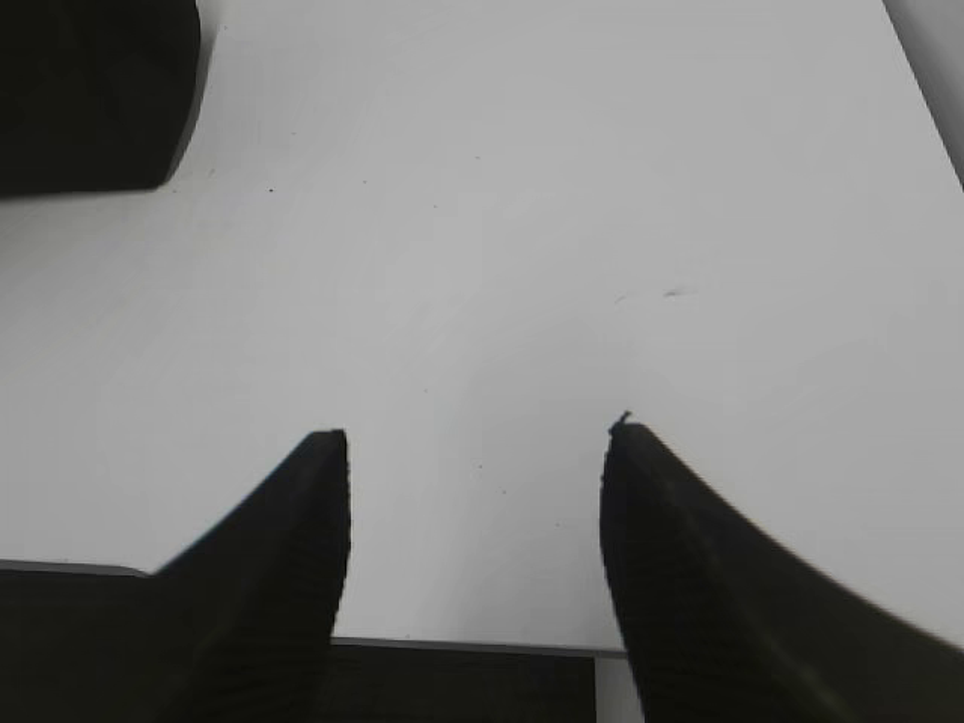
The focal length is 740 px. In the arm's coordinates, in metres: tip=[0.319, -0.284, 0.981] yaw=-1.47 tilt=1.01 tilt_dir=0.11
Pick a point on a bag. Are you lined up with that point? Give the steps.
Bag: at (92, 92)
Where the gripper would land if lowered vertically: (481, 680)
Offset right in the image ≈ -0.194 m
Offset up in the image ≈ 0.269 m
Image right, in the arm's axes = (cos(yaw), sin(yaw)) = (cos(-1.47), sin(-1.47)) = (0.101, -0.995)
Image up, in the arm's axes = (-sin(yaw), cos(yaw)) = (0.995, 0.101)
Move = offset right × image right + offset up × image up = -0.194 × (0.101, -0.995) + 0.269 × (0.995, 0.101) = (0.248, 0.220) m
New position = tip + move = (0.319, -0.284) + (0.248, 0.220) = (0.567, -0.064) m
Length of the move = √(0.248² + 0.220²) = 0.332 m
Lined up (within 0.02 m)? 0.332 ≥ 0.02, so no
